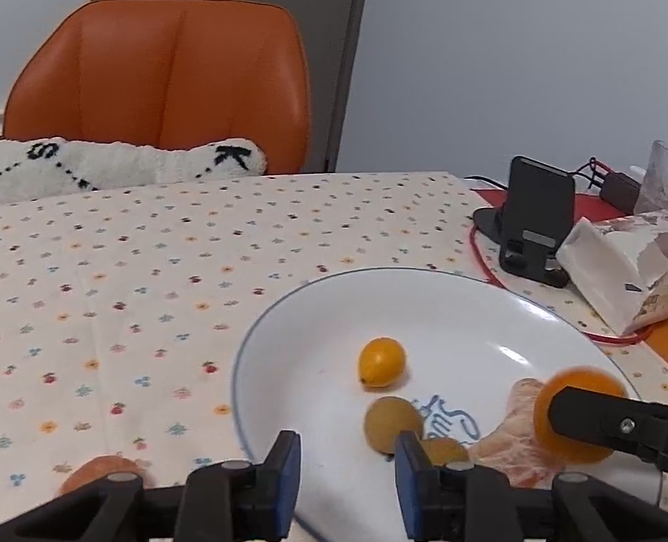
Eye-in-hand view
(1) is the surface at [200, 91] further away than 100 centimetres from cam
Solution: no
(2) In terms of distance to the camera, which is greater: the surface at [599, 281] or the surface at [194, 392]? Answer in a sentence.
Solution: In terms of distance to the camera, between the surface at [599, 281] and the surface at [194, 392] the larger belongs to the surface at [599, 281].
(3) How far from the camera would you say the dotted tablecloth at [6, 301] is? Answer in a sentence.
Solution: From where the picture was taken, the dotted tablecloth at [6, 301] is about 28.9 centimetres away.
(4) If I drew a straight line from the surface at [599, 281] to the dotted tablecloth at [6, 301], how long would it be? Answer in a sentence.
Solution: In the real scene, the surface at [599, 281] and the dotted tablecloth at [6, 301] are separated by 42.3 centimetres, point to point.
(5) Report the depth value at the surface at [488, 355]. Tell me briefly.
Solution: The scene depth at the surface at [488, 355] is 29.0 centimetres.
(6) Pick the farther one: the surface at [157, 176] or the surface at [518, 141]. Answer in a sentence.
Solution: Of the surface at [157, 176] and the surface at [518, 141], the more remote from the camera is the surface at [518, 141].
(7) What distance is there between the surface at [518, 141] and the surface at [194, 392]? Answer in a sentence.
Solution: The real-world distance between the surface at [518, 141] and the surface at [194, 392] is approximately 104.7 centimetres.
(8) How far away does the surface at [330, 462] sit from the point where this was shot? Answer in a sentence.
Solution: The estimated depth of the surface at [330, 462] from the camera is 22.1 centimetres.
